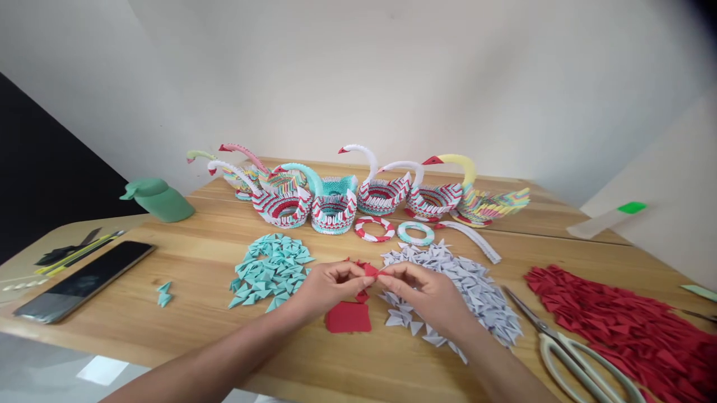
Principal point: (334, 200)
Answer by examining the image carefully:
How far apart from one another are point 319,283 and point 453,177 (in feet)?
2.05

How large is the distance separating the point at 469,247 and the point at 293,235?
411mm

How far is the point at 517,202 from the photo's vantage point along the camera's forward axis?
418 mm

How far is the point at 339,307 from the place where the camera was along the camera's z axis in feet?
0.94

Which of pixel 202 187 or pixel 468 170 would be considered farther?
pixel 202 187

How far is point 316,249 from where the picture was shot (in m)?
0.38

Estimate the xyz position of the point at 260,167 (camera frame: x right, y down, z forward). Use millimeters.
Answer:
(-201, -121, 479)

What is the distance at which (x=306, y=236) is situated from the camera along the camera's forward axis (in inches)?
16.26

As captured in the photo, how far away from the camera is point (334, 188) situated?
0.53 metres

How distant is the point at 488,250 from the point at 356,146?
413 mm

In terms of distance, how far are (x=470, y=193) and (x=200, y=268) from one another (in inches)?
24.40

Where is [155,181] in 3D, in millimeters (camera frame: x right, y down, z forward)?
(-402, -56, 394)

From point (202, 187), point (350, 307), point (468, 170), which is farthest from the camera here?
point (202, 187)

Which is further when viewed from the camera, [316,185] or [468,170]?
[468,170]

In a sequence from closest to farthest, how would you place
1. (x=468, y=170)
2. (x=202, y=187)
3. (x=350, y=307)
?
(x=350, y=307), (x=468, y=170), (x=202, y=187)

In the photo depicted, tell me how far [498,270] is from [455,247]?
0.09m

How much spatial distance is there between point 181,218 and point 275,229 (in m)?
0.25

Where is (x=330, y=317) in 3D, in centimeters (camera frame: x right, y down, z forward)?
(-0.6, 24.0, 27.3)

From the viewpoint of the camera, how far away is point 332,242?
399 millimetres

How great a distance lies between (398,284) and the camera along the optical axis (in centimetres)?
22.3

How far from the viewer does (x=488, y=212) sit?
1.375 feet

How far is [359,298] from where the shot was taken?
296 millimetres
